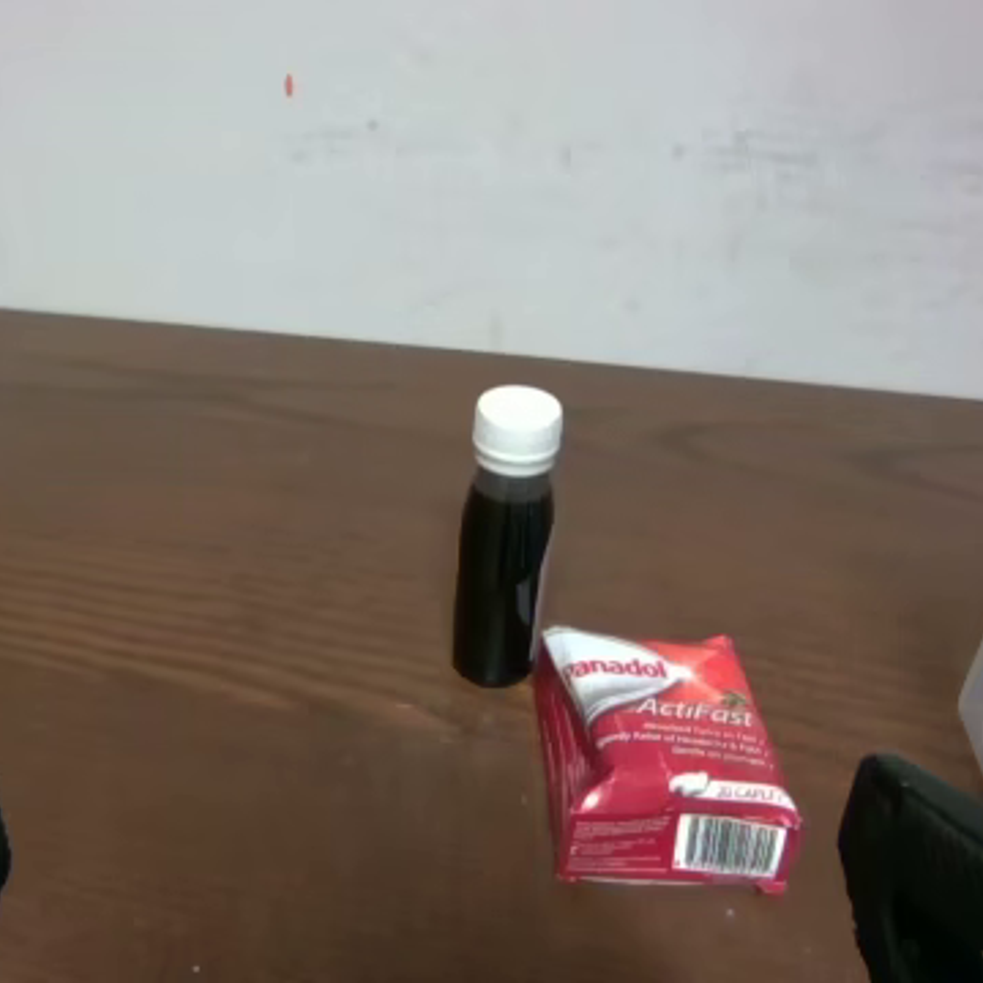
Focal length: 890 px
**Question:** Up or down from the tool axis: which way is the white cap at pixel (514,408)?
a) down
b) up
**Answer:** a

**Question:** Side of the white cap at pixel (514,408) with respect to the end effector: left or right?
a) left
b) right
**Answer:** b

